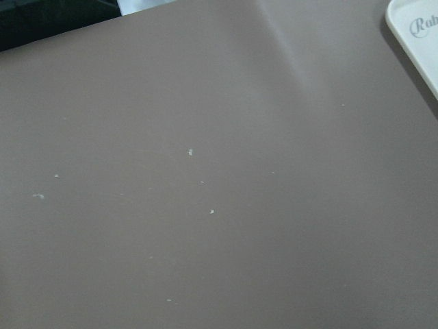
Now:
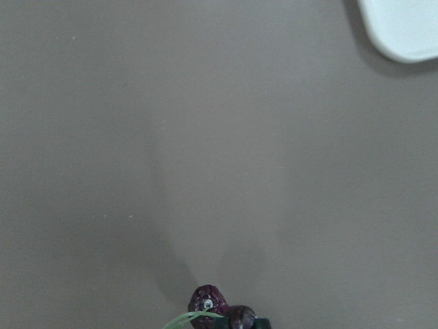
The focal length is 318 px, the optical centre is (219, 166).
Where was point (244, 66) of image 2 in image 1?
[404, 167]
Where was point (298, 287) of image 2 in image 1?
out of view
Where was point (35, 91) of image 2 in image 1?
[284, 209]
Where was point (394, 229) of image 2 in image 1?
out of view
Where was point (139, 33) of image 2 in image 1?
[335, 158]
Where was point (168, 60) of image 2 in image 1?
[357, 173]
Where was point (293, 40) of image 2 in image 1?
[428, 144]
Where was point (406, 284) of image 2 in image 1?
out of view
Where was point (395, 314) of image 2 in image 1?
out of view
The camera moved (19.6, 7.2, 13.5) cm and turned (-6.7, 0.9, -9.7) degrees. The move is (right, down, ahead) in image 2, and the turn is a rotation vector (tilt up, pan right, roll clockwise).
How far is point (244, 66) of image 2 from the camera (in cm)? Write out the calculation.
In image 1: (404, 167)
Lens distortion: small
With the camera's turn undone = (404, 167) rotated by (6.7, -0.9, 9.7) degrees = (398, 161)
Parallax in x = 398 − 244 = 154 px
Pixels from centre = 398 − 219 = 179 px
Depth = (focal length × move right − pixels from centre × move ahead) ÷ parallax = (318 × 19.6 − 179 × 13.5) ÷ 154 = (6232.8 − 2416.5) ÷ 154 = 3816.3 ÷ 154 = 24.8 cm
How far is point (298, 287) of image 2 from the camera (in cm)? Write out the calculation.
In image 1: out of view, so can't triangulate
Depth by eye ≈ 22.6 cm
